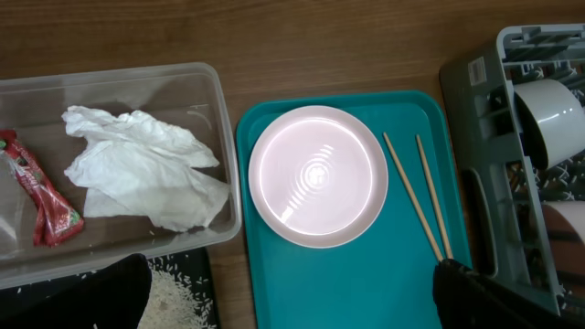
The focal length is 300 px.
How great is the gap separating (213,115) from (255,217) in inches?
5.73

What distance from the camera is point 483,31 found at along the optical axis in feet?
1.639

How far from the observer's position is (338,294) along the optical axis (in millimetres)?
392

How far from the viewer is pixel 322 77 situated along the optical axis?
1.435 ft

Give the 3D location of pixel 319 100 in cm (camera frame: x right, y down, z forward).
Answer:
(3.6, -9.1, 41.5)

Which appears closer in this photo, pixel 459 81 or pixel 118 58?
pixel 118 58

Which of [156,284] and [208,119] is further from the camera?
[208,119]

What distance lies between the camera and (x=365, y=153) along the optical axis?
1.350 ft

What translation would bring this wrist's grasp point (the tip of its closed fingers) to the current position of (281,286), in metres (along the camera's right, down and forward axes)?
(-0.014, 0.122, 0.287)

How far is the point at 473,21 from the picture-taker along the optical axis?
1.639 feet

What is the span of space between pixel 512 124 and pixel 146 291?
42.6 cm

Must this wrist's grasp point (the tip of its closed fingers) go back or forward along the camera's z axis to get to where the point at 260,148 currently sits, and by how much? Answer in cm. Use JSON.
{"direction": "forward", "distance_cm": 28.7}

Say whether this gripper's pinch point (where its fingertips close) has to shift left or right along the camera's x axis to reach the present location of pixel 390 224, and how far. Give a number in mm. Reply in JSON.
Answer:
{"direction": "right", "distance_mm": 138}

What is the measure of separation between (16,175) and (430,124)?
0.533 metres

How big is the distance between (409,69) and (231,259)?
384mm

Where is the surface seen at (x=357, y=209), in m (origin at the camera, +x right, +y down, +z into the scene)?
(0.088, 0.060, 0.404)

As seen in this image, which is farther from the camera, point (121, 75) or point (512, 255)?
point (512, 255)

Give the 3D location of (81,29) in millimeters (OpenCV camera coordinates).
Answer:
(-282, -181, 392)

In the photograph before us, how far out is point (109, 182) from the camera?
349 millimetres

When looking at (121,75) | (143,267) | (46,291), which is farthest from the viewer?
(46,291)

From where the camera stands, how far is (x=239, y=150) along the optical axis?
38.8 cm

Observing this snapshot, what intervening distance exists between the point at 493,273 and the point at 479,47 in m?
0.310

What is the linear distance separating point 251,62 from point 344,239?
0.275m

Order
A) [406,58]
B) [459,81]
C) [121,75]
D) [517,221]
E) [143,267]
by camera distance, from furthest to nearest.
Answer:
[406,58] → [459,81] → [517,221] → [121,75] → [143,267]

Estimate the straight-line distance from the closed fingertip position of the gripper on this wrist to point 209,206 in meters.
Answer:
0.286

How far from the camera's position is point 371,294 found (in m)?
0.399

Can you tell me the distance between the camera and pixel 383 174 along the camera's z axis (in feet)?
1.333
